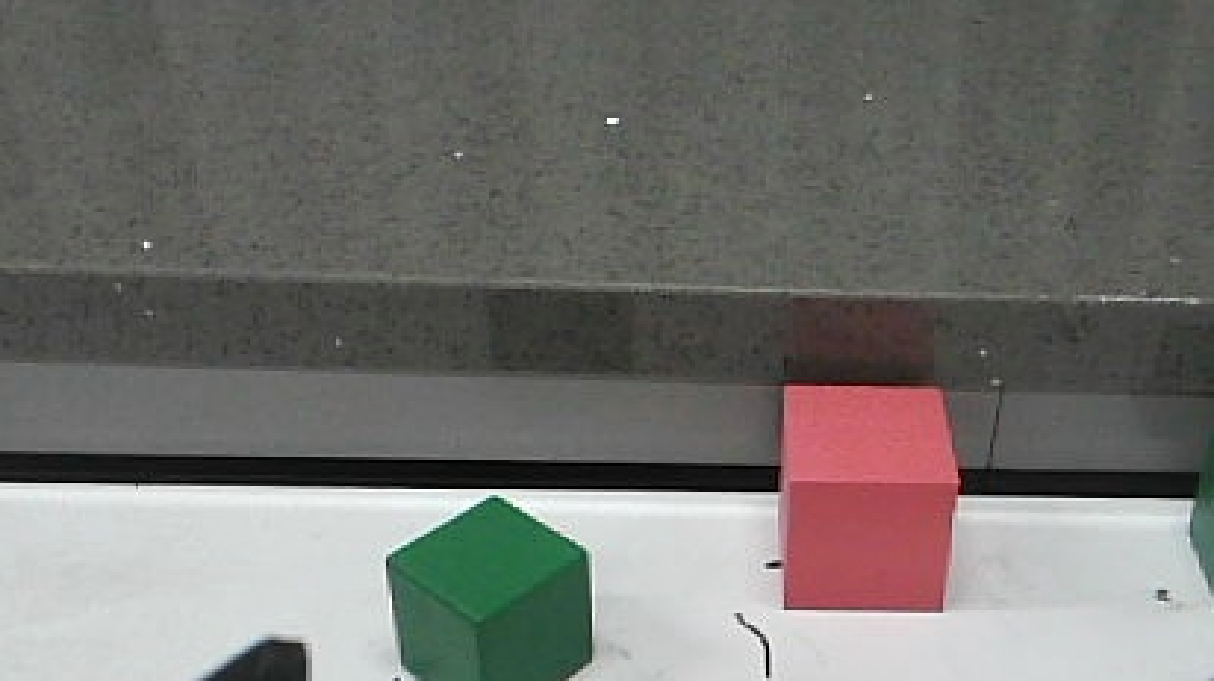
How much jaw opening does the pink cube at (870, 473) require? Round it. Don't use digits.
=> Six centimetres.
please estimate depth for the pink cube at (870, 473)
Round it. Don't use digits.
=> Fifty centimetres.
